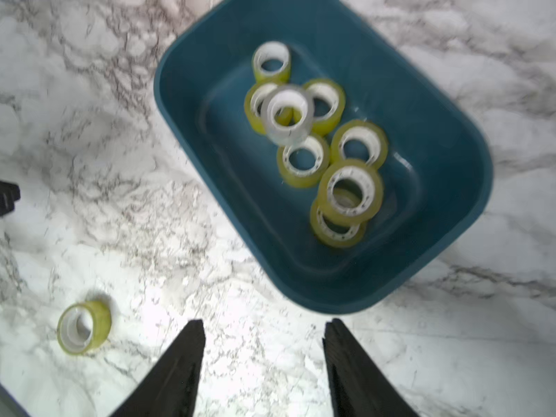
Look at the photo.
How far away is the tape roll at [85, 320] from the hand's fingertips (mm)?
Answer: 239 mm
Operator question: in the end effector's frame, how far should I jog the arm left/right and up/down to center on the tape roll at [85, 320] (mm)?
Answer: left: 183 mm; down: 117 mm
